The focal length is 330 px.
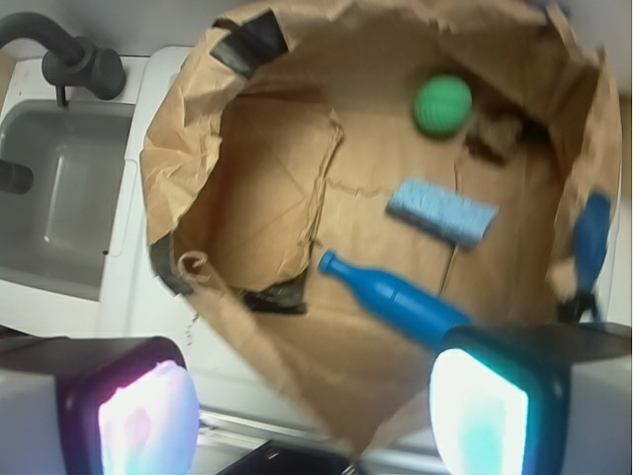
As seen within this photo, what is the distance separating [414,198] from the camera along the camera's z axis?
0.23m

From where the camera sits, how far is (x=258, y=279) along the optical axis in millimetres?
258

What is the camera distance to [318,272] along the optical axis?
0.26 meters

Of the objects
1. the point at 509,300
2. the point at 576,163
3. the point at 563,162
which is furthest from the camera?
the point at 509,300

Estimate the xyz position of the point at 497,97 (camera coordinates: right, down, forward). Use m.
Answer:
(0.149, -0.110, 0.237)

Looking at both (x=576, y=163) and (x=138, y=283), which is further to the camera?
(x=138, y=283)

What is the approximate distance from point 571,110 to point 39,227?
0.51m

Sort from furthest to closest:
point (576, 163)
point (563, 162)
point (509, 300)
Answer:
point (509, 300)
point (563, 162)
point (576, 163)

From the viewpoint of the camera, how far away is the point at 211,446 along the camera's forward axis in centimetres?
26.7

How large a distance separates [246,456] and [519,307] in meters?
0.24

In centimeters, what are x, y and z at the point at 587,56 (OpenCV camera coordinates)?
(15.3, -9.9, 15.3)

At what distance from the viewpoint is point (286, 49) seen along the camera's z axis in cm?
18.0

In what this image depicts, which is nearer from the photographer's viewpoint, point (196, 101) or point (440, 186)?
point (196, 101)

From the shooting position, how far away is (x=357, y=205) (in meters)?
0.26

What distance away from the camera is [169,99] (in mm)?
171

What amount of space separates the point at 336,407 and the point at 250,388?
135 mm

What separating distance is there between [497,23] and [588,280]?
153 millimetres

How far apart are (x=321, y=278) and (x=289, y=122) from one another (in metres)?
0.13

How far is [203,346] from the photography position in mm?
271

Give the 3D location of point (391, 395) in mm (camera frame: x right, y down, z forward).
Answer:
(50, 84, 176)

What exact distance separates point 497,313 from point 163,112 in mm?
271

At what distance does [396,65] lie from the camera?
0.25 m

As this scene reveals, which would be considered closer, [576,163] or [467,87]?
[576,163]
